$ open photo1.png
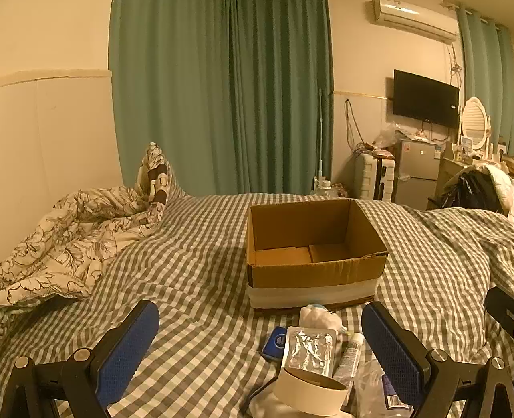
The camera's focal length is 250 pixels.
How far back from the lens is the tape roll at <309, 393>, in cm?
~18.0 cm

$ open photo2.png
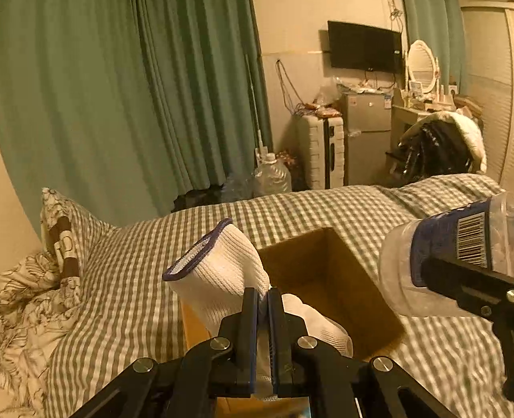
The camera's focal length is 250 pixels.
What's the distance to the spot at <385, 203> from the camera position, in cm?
~53.4 cm

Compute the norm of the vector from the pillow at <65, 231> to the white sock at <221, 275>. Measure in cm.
~44.9 cm

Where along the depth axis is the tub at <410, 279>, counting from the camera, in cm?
~10.8 cm

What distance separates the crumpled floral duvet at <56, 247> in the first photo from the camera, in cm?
~45.5 cm

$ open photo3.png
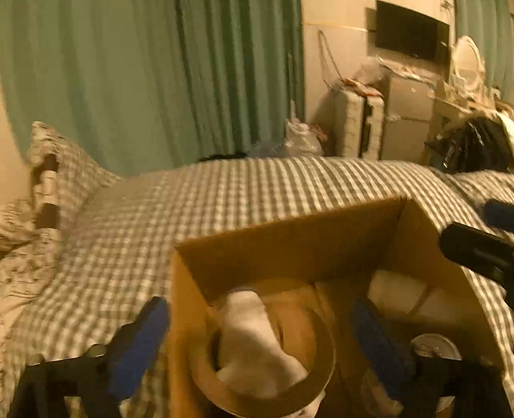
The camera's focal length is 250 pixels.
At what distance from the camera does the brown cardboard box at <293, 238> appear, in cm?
~20.7 cm

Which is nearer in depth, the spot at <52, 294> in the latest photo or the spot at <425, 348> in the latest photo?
the spot at <425, 348> in the latest photo

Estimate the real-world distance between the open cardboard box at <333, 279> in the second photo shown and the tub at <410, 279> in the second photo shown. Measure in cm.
~25.0 cm

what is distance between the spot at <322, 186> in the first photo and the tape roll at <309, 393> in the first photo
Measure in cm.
~167.3 cm

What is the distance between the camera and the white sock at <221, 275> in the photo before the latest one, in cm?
~11.9 cm

